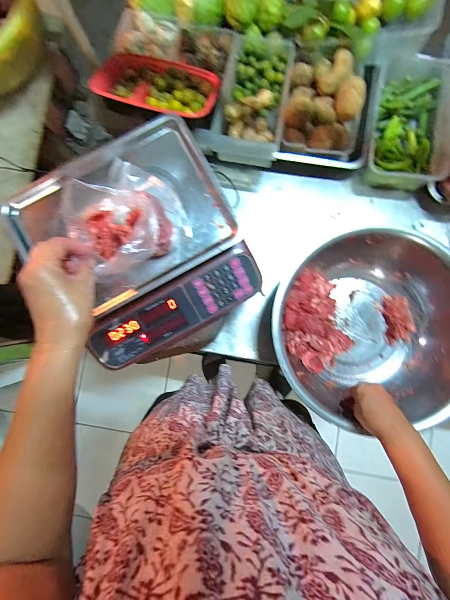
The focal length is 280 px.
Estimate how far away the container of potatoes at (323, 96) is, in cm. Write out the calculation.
Opposite edges: (340, 46), (340, 160)
Real span ≈ 24.3 cm
Span in pixels = 160 - 46 = 114 px
Depth = focal length * real span / span in pixels = 280 * 24.3 / 114 = 59.7 cm
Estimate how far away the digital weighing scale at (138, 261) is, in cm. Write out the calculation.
Opposite edges: (94, 150), (195, 350)
Real span ≈ 39.1 cm
Span in pixels = sqrt((195 - 94)^2 + (350 - 150)^2) = 224 px
Depth = focal length * real span / span in pixels = 280 * 39.1 / 224 = 48.9 cm
